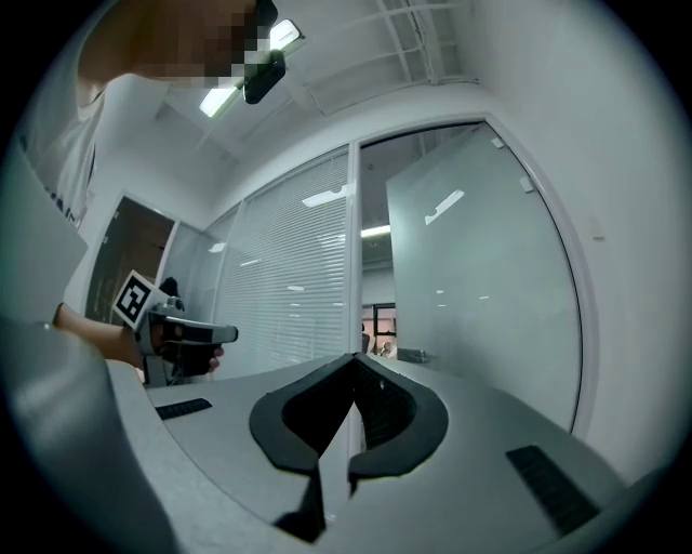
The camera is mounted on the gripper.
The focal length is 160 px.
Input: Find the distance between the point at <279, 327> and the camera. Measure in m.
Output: Somewhere near 0.754 metres.
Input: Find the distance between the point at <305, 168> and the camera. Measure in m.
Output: Somewhere near 1.066 metres.
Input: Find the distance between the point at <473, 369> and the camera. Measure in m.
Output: Somewhere near 0.407 metres.
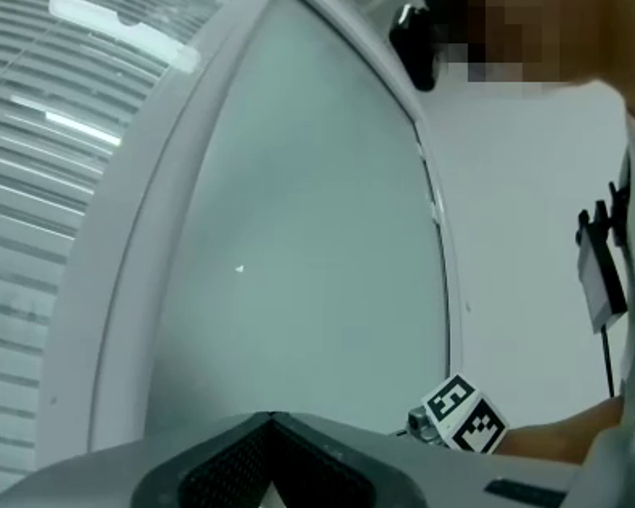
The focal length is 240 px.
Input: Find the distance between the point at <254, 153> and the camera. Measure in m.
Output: Somewhere near 0.319 metres.
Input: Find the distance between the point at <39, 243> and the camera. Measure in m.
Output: Somewhere near 0.100 metres.
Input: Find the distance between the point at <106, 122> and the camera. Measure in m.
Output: Somewhere near 0.154 metres.
